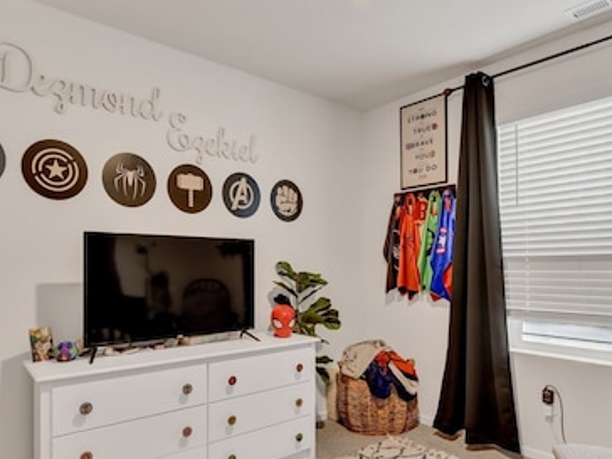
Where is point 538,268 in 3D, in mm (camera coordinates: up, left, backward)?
(-244, -1390, -2802)

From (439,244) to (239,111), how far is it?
1.63 metres

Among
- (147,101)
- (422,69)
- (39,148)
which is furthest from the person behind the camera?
(422,69)

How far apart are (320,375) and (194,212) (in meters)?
1.47

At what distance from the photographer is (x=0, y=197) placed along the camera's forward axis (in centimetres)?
205

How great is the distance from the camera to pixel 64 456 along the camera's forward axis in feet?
5.70

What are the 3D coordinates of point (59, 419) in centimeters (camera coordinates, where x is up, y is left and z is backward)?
(-78, 101, -174)

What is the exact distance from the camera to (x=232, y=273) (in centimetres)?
263

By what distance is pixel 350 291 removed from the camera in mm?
3664

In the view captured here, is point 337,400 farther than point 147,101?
Yes

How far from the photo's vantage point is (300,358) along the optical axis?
2627 millimetres

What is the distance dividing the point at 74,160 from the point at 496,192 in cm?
247

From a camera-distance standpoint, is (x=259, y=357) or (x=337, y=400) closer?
(x=259, y=357)

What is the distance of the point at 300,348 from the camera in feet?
8.68

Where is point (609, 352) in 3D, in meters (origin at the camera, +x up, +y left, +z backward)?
(-0.68, -1.64, -2.53)

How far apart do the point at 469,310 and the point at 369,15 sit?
1.80 meters

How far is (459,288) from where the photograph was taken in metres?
2.98

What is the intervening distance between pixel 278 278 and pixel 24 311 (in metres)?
1.60

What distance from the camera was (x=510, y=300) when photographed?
2899mm

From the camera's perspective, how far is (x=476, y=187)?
2.93m

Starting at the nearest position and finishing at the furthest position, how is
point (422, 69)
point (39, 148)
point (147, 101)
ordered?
point (39, 148) → point (147, 101) → point (422, 69)

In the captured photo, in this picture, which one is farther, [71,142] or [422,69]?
[422,69]

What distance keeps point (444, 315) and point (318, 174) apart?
138 centimetres
